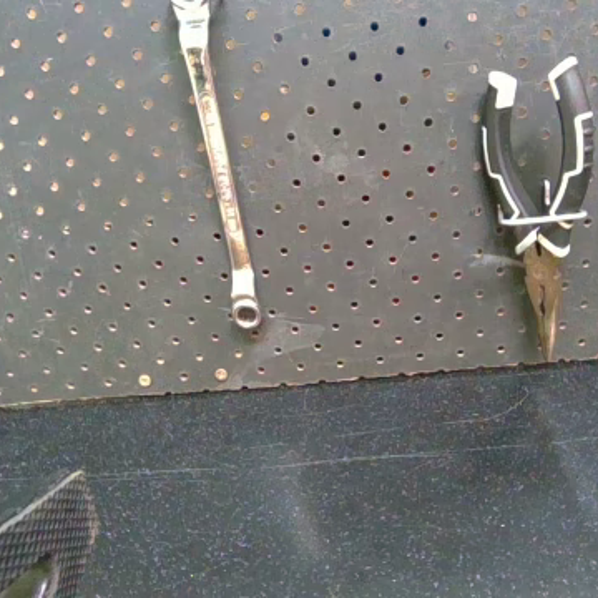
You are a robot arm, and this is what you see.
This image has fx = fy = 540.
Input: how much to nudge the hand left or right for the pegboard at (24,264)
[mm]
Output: From here, 212 millimeters to the left.
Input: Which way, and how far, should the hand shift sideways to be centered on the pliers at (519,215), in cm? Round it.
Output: 9 centimeters to the right, roughly.
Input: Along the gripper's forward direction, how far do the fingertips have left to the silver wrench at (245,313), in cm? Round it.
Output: Still 22 centimeters.
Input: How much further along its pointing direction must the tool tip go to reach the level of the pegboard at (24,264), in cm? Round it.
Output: The pegboard at (24,264) is 22 centimeters ahead.
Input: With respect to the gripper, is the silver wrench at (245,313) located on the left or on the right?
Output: It's left for the silver wrench at (245,313).
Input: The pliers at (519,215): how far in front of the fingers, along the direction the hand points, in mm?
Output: About 233 millimeters along the axis.
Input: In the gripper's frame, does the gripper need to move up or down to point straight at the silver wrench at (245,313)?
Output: You'd move down.
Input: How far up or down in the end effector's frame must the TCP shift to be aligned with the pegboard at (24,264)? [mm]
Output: You'd move 55 millimeters down.
